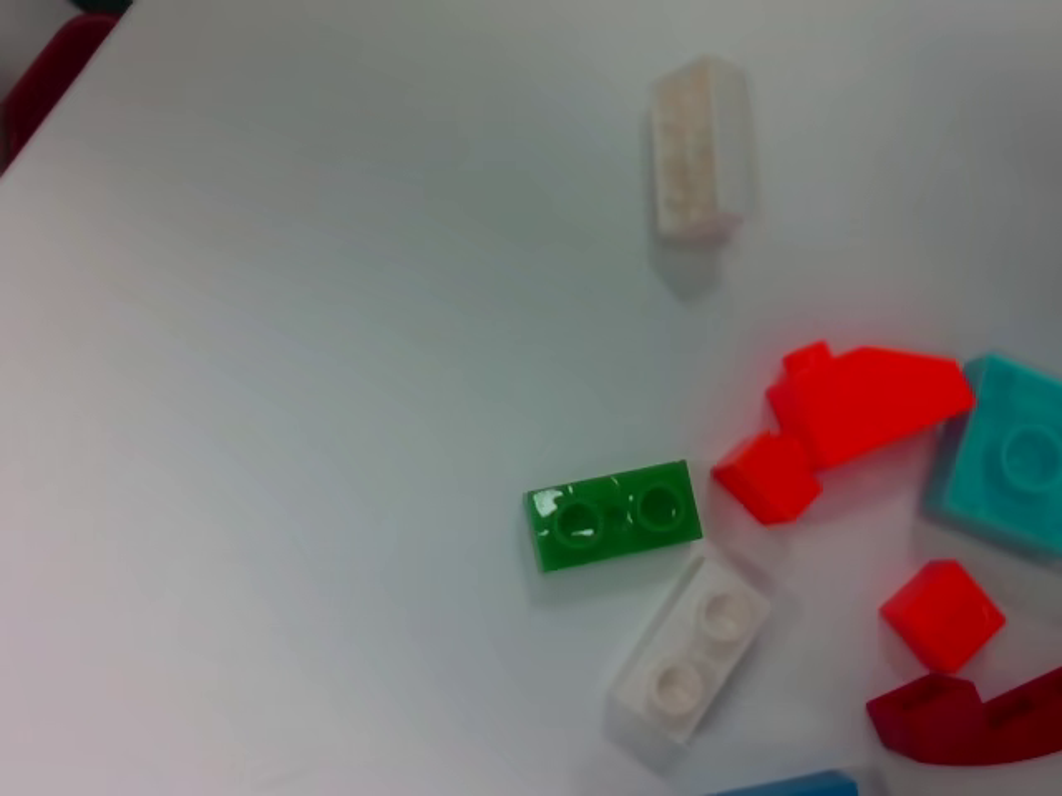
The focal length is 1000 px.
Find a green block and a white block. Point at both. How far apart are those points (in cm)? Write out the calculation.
Green block: at (616, 514), depth: about 18.9 cm
White block: at (687, 647), depth: about 18.5 cm
Offset across the image: about 2.7 cm
Depth offset = 18.9 - 18.5 = 0.4 cm
Total distance = sqrt(offset across the image^2 + depth offset^2) = sqrt(2.7^2 + 0.4^2) = 2.7 cm
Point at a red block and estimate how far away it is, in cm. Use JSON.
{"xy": [847, 417], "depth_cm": 19.0}
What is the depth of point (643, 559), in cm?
19.4
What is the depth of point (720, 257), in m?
0.206
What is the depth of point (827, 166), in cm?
21.1
